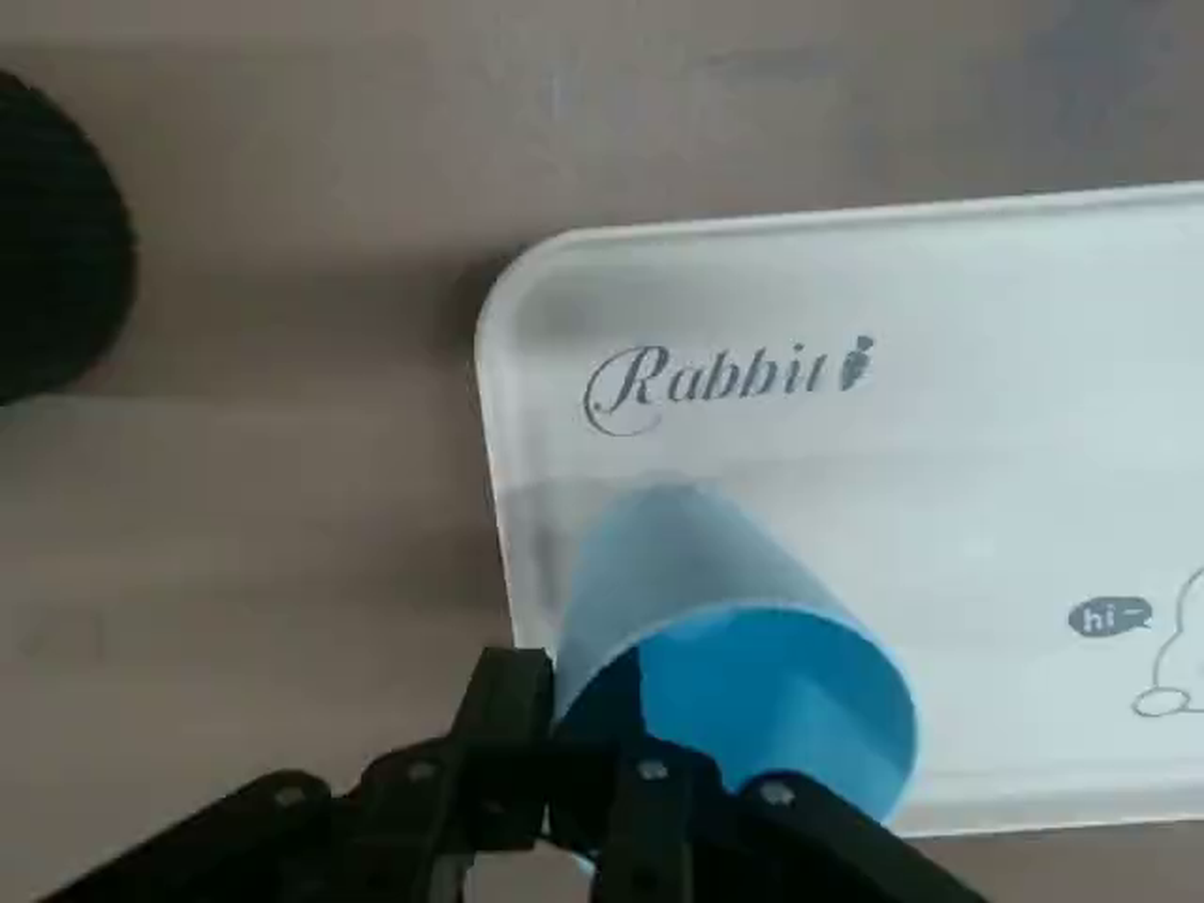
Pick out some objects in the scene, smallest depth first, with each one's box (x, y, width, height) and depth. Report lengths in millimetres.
1. black round object: [0, 71, 135, 333]; 186 mm
2. white rectangular tray: [478, 186, 726, 649]; 226 mm

